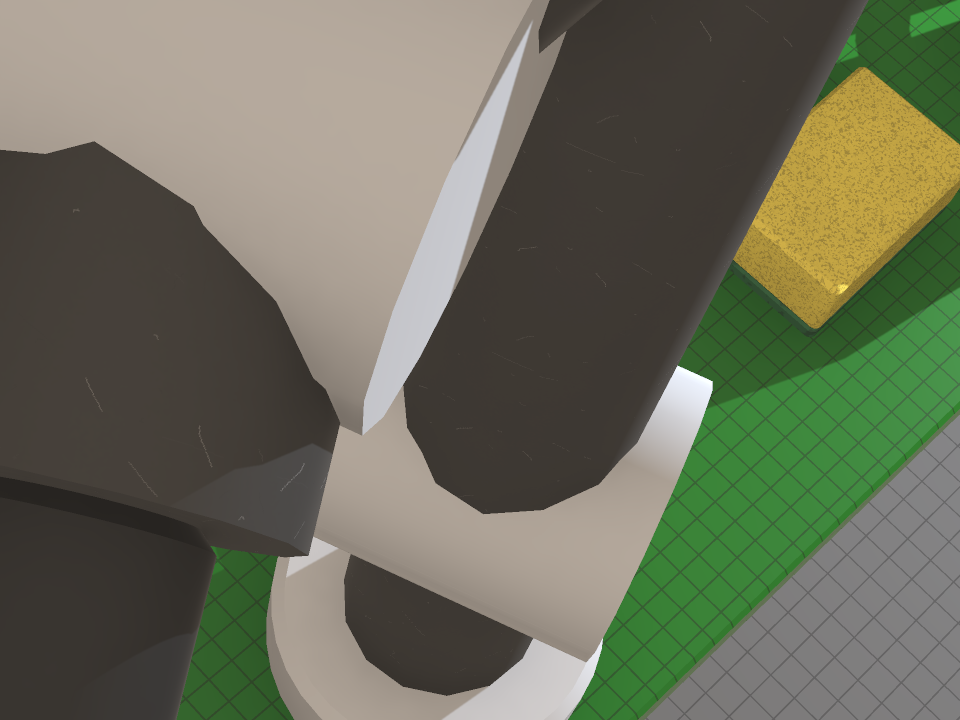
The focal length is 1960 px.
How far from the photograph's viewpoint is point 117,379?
251mm

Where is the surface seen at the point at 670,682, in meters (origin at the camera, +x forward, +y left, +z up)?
(0.682, -0.066, -0.112)

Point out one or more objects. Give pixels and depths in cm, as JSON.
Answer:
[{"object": "sponge", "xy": [846, 201], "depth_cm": 74.5}]

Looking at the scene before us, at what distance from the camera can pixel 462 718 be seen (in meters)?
0.627

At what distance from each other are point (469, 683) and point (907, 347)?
9.59 inches

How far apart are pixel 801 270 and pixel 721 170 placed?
0.364 metres

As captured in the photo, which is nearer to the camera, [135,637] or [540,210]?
[135,637]

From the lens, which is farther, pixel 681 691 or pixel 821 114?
pixel 681 691

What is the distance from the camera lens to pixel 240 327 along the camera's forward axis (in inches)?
10.18

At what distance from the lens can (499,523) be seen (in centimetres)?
50.6

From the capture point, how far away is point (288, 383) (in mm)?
265

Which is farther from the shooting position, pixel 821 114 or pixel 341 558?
pixel 821 114

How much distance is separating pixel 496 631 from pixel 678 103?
0.867 feet

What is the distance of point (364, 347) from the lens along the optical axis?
0.262 m

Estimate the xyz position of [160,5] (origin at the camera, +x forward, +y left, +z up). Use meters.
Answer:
(0.251, 0.041, 0.045)

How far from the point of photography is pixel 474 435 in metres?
0.477

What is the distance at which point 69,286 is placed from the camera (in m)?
0.252

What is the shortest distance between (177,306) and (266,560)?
43.4 cm
